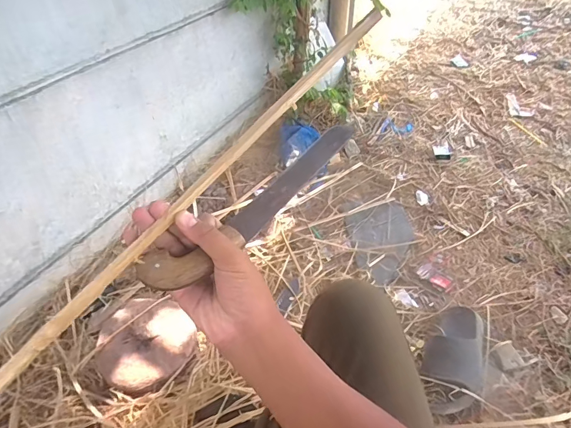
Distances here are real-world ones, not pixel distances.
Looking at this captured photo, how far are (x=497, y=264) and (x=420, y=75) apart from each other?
4.093 feet

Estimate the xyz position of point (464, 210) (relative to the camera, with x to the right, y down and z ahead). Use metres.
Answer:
(0.583, -0.012, 1.264)

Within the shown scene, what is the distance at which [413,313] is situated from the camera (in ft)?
3.27

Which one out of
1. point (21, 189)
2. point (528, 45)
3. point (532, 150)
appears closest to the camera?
point (21, 189)

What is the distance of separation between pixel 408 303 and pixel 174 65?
96.8cm

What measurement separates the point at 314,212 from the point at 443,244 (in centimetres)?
42.1

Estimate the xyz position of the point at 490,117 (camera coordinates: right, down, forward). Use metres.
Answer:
(0.876, -0.411, 1.656)

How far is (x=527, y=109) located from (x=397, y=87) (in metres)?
0.58

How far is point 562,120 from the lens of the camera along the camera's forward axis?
1.58 meters

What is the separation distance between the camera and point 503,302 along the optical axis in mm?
992

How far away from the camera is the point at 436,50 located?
7.152ft

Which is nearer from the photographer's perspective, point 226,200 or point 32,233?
point 32,233

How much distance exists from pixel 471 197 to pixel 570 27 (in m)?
1.59

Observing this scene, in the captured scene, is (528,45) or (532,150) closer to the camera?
(532,150)

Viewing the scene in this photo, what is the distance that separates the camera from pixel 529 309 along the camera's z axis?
3.156ft

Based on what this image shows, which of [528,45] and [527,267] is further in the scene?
[528,45]

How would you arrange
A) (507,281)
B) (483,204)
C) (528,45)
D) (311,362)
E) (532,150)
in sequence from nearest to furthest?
(311,362) → (507,281) → (483,204) → (532,150) → (528,45)

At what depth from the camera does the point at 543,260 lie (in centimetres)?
106.5

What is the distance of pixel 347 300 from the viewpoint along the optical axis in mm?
522

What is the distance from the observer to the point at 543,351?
86.7 centimetres

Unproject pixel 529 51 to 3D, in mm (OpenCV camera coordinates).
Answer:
(1276, -848, 2013)

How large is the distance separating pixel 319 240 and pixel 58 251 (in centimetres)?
70.9

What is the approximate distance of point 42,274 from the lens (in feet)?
3.46
